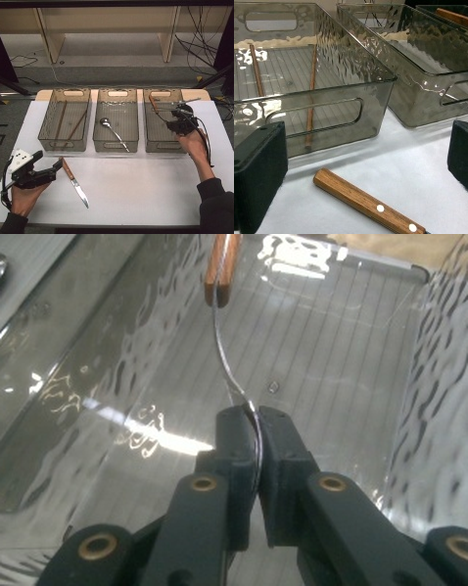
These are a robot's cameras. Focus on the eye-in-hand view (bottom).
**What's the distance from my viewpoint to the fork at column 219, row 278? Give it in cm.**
approx. 10.9cm

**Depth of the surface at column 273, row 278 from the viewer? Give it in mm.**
approx. 231mm

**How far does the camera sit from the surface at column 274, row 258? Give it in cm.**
approx. 23.8cm

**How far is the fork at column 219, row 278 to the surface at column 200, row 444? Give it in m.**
approx. 0.100m

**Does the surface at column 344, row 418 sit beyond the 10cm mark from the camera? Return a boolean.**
true

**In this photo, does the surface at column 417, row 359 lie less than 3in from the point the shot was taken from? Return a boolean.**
false

